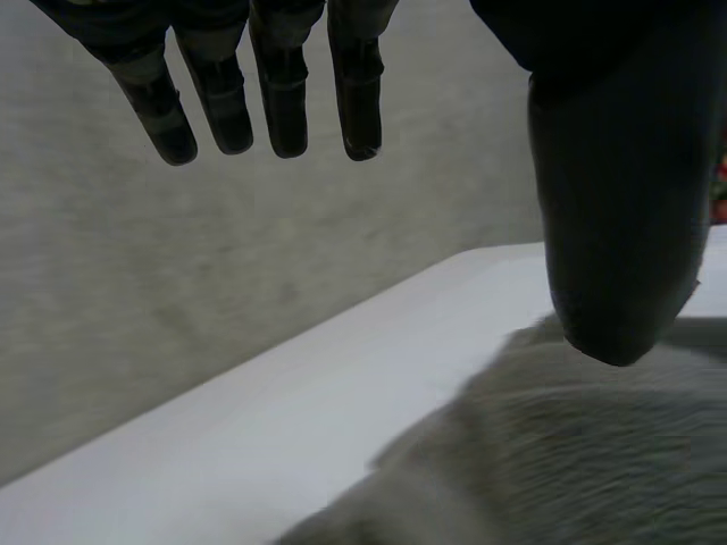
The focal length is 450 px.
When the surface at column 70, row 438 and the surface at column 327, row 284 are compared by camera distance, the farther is the surface at column 327, row 284.
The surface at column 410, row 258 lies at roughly 89.3 cm from the camera.
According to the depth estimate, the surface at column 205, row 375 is 63.2 cm from the camera.
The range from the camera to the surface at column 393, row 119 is 87.1 cm.
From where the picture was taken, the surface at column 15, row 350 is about 50.1 cm away.
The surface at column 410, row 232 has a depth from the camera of 89.5 cm.
